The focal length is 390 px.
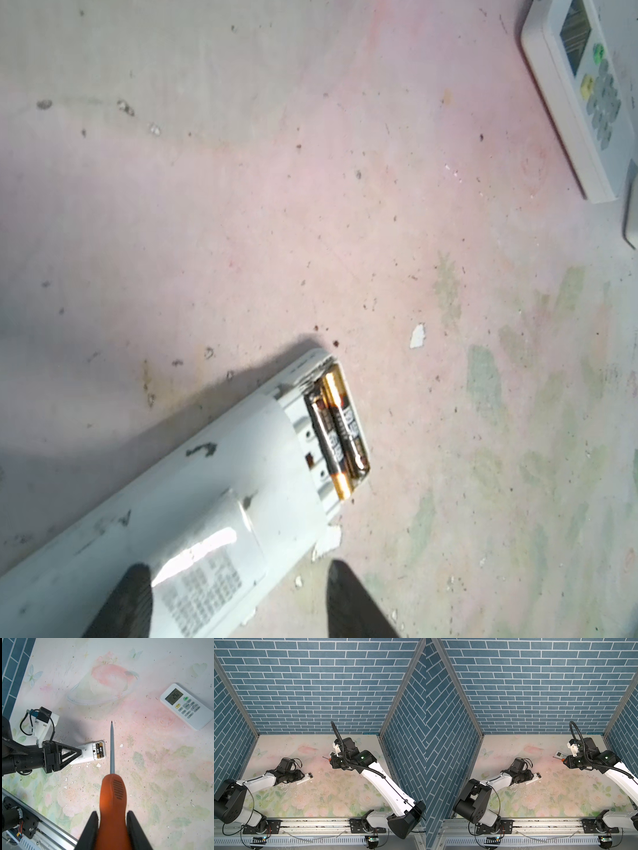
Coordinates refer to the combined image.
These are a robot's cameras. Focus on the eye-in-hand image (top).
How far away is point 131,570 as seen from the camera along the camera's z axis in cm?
7.7

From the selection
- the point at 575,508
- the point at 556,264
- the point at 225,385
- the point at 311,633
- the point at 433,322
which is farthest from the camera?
the point at 575,508

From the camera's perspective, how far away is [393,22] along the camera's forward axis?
185 millimetres

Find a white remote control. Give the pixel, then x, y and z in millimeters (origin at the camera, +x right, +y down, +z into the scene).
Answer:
(174, 515), at (-39, 50, 96)

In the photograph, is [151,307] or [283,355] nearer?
[151,307]

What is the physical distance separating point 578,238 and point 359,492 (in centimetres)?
24.6

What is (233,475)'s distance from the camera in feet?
0.354

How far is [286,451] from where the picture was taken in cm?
12.2

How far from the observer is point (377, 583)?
0.590ft

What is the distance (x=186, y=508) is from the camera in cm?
9.8

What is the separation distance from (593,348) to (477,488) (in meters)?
0.170

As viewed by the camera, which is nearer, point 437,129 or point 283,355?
point 283,355

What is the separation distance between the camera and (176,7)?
118mm

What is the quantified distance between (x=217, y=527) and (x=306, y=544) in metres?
0.038

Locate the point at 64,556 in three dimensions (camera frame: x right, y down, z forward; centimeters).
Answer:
(-6.3, 5.5, 8.2)

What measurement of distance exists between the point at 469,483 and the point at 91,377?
0.207m

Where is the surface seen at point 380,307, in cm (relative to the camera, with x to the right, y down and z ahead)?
(2.4, -0.3, 18.0)

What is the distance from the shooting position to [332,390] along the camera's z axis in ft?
0.467
